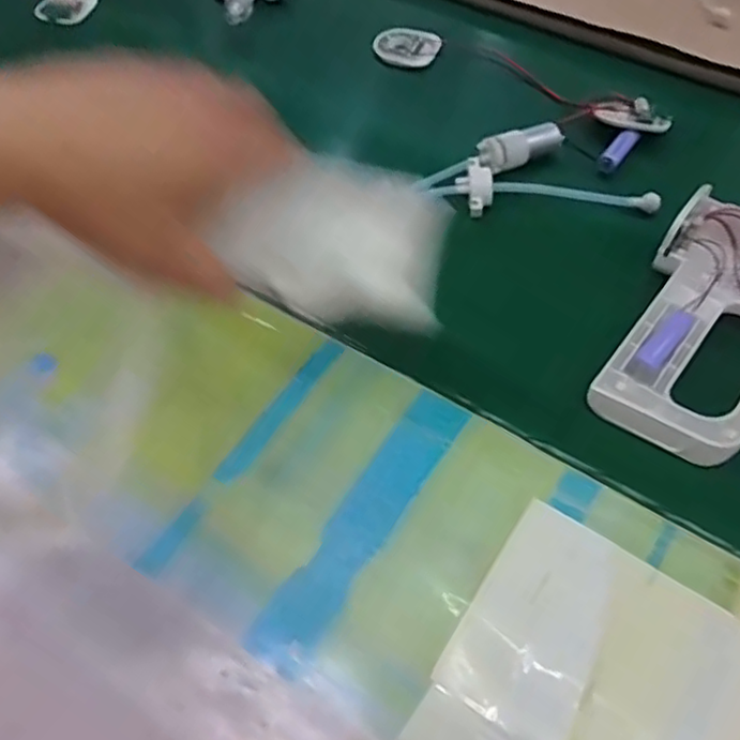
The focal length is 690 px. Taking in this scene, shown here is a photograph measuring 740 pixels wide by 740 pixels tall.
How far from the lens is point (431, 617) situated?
33.7cm

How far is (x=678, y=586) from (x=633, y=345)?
0.141 m

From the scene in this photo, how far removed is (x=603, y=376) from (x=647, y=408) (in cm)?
3.0

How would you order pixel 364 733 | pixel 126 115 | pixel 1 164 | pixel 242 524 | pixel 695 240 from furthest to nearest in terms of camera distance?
1. pixel 695 240
2. pixel 242 524
3. pixel 364 733
4. pixel 126 115
5. pixel 1 164

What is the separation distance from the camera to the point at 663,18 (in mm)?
626

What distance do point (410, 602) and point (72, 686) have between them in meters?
0.164

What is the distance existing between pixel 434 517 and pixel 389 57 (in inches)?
17.40

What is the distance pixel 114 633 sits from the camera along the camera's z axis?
336mm

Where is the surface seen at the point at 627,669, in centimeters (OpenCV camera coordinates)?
(11.9, 13.8, 31.9)

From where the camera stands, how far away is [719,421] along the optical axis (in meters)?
0.377

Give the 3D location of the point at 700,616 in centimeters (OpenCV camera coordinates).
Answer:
(15.9, 11.8, 33.1)

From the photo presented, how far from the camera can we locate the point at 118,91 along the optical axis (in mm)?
256

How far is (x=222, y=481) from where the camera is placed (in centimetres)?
37.9

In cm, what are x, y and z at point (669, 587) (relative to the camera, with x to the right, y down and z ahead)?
(14.6, 10.6, 33.7)

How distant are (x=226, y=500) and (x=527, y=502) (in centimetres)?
15.9

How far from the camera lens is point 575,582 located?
0.338m

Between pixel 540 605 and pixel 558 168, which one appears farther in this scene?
pixel 558 168

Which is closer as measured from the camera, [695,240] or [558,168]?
[695,240]

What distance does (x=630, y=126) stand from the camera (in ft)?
1.766

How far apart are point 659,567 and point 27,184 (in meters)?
0.327

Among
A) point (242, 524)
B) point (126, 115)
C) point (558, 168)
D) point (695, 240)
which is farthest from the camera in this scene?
point (558, 168)

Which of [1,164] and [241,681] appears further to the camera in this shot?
[241,681]

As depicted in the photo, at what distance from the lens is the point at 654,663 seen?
0.320m
